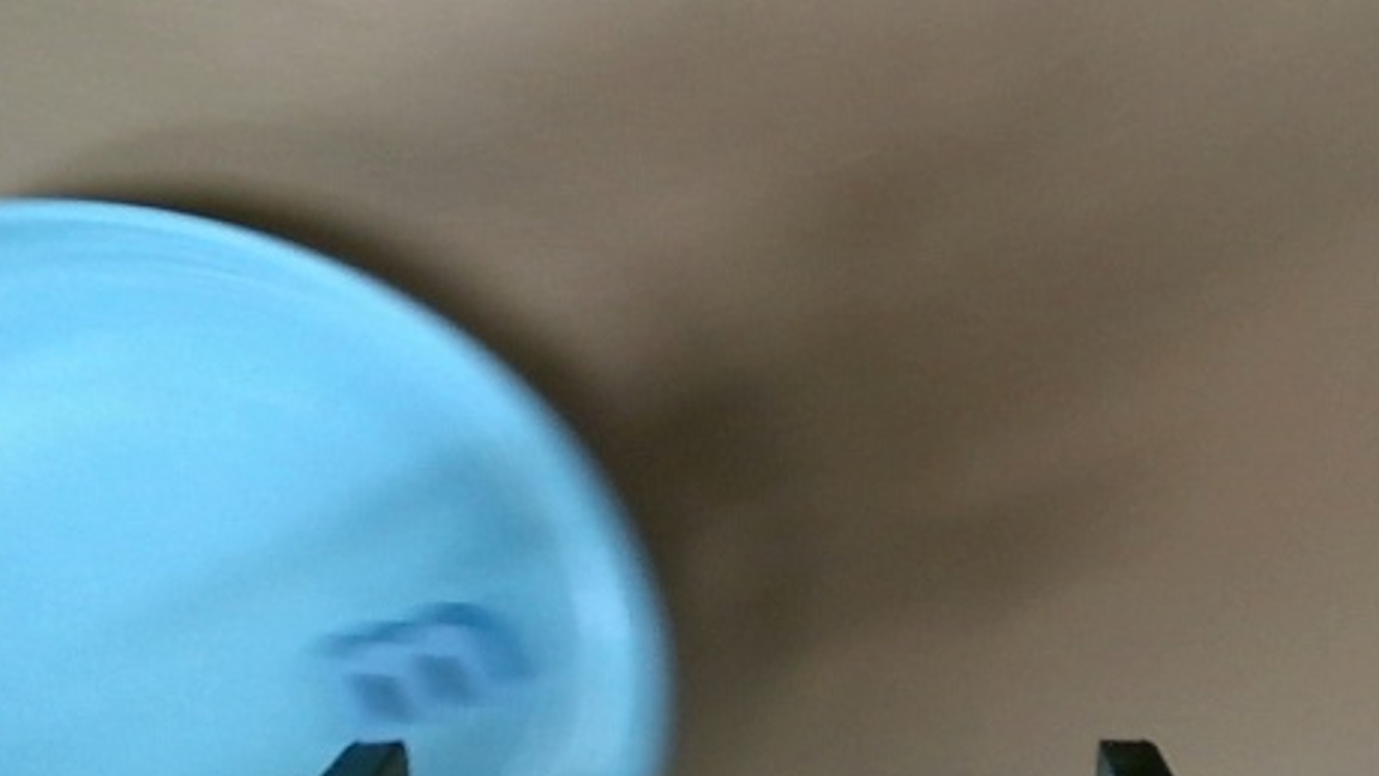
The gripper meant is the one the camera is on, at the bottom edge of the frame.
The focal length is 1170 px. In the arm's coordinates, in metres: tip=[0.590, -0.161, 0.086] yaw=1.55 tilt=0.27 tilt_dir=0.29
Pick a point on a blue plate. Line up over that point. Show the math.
Blue plate: pixel (211, 516)
Going straight down, the gripper lands at: (744, 468)
Gap right in the picture ≈ -0.109 m
Gap up in the picture ≈ 0.001 m
Picture right, in the arm's axes = (cos(yaw), sin(yaw)) = (cos(1.55), sin(1.55)) = (0.021, 1.000)
Picture up, in the arm's axes = (-sin(yaw), cos(yaw)) = (-1.000, 0.021)
Move = gap right · picture right + gap up · picture up = -0.109 · (0.021, 1.000) + 0.001 · (-1.000, 0.021) = (-0.003, -0.109) m
Goal = tip + move = (0.590, -0.161) + (-0.003, -0.109) = (0.587, -0.270) m
Length of the move = √((-0.003)² + (-0.109)²) = 0.109 m
Lined up already (within 0.02 m)? 0.109 ≥ 0.02, so no
